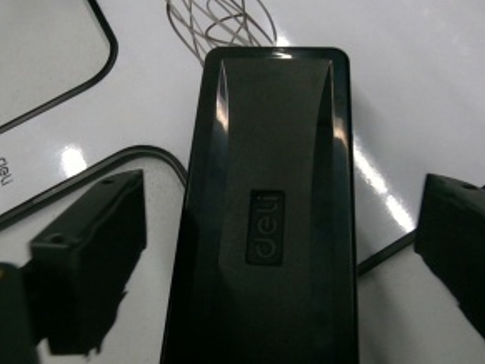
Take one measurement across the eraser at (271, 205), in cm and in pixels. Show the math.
Real span: about 4.0 cm
Edge pixels: (185, 205), (352, 205)
Apparent span = 352 - 185 = 167 px
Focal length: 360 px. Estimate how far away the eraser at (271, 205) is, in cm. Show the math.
Distance from the camera = focal length * real span / apparent span = 360 * 4.0 / 167 = 8.6 cm
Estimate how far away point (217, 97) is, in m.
0.100
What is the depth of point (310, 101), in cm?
9.7
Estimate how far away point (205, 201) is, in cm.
8.8
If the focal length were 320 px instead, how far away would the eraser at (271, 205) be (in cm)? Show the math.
Distance from the camera = focal length * real span / apparent span = 320 * 4.0 / 167 = 7.7 cm
